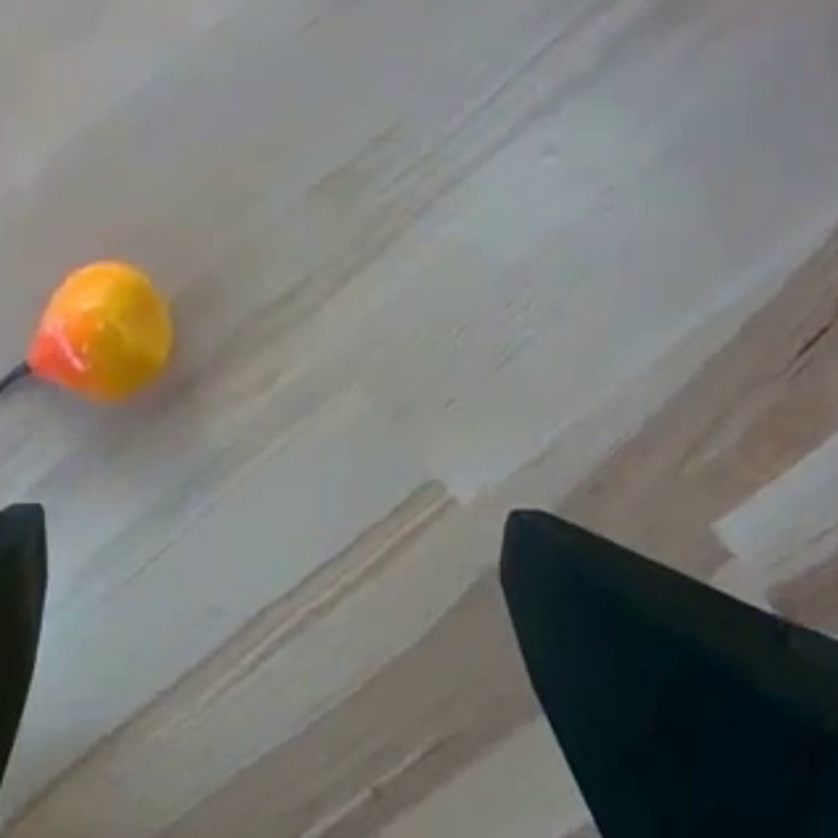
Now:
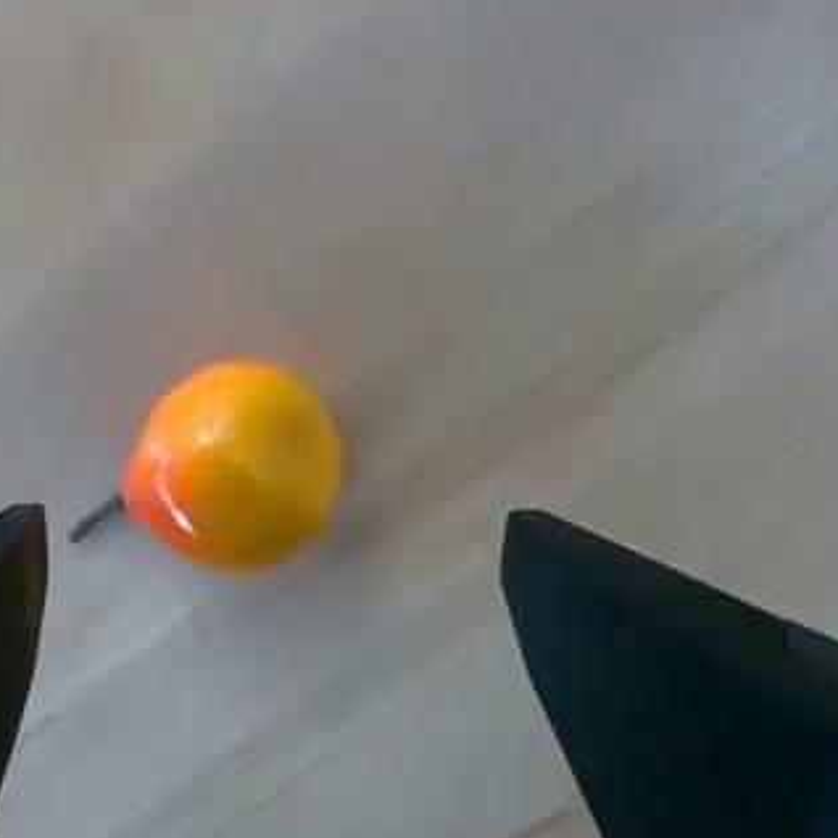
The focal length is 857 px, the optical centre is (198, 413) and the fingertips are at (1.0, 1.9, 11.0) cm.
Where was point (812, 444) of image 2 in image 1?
[458, 318]
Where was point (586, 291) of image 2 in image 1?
[329, 225]
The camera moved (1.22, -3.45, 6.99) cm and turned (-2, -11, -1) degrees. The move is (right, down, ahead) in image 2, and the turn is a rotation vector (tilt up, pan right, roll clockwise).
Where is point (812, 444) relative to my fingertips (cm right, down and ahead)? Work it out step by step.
Match in image 1: (458, 318)
Lens distortion: small
Corrected for the turn = (458, 318) rotated by (2, 11, 1) degrees = (655, 285)
Parallax in y = 285 - 444 = -159 px
Pixels from centre = 285 - 413 = -128 px
Depth = (focal length · move down - pixels from centre · move ahead) / parallax = (857 · (-3.45) - (-128) · 6.99) / (-159) = (-2956.65 - (-894.72)) / (-159) = -2061.93 / (-159) = 13.0 cm
Right of the camera ≈ 9.5 cm
Down from the camera ≈ 0.5 cm
Offset = (right, down, depth) - fingertips = (9.5, 0.5, 13.0) - (1.0, 1.9, 11.0) = (8.5, -1.4, 2.0) cm
Between the fingers? no
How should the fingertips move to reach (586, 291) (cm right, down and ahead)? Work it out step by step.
Match in image 1: (329, 225)
Lens distortion: small
Corrected for the turn = (329, 225) rotated by (2, 11, 1) degrees = (510, 187)
Parallax in y = 187 - 291 = -104 px
Pixels from centre = 187 - 413 = -226 px
Depth = (focal length · move down - pixels from centre · move ahead) / parallax = (857 · (-3.45) - (-226) · 6.99) / (-104) = (-2956.65 - (-1579.74)) / (-104) = -1376.91 / (-104) = 13.2 cm
Right of the camera = (x - centre x) · depth / focal length = (586 - 198) · 13.2 / 857 = 6.0 cm
Down from the camera = (y - centre y) · depth / focal length = (291 - 413) · 13.2 / 857 = -1.9 cm
Offset = (right, down, depth) - fingertips = (6.0, -1.9, 13.2) - (1.0, 1.9, 11.0) = (5.0, -3.8, 2.2) cm
Between the fingers? no
